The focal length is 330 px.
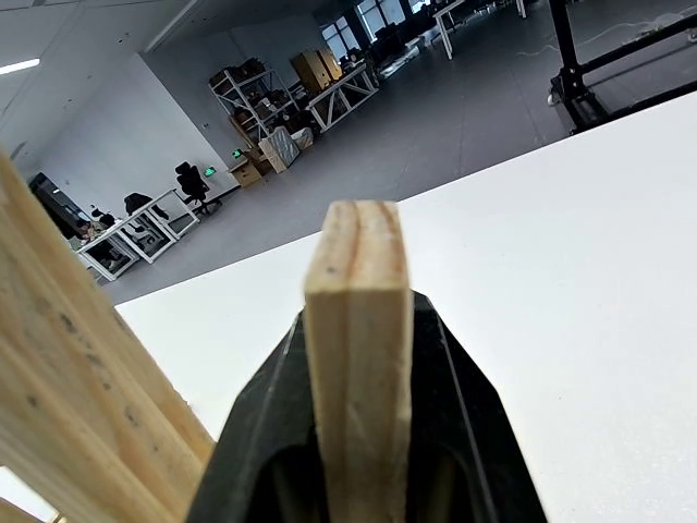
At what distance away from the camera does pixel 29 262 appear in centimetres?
8.7

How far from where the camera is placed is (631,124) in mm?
261

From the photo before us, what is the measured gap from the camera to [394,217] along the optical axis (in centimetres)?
7.0

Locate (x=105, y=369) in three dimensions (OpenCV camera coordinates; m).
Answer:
(-0.077, 0.028, 0.100)

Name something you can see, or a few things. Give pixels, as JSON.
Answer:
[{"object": "short wooden stick", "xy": [356, 294]}]

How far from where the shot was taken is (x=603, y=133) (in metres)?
0.271

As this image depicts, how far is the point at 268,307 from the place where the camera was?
0.345m

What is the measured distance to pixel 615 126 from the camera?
0.268 meters

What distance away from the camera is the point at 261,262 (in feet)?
1.482

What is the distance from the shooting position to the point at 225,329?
357 mm
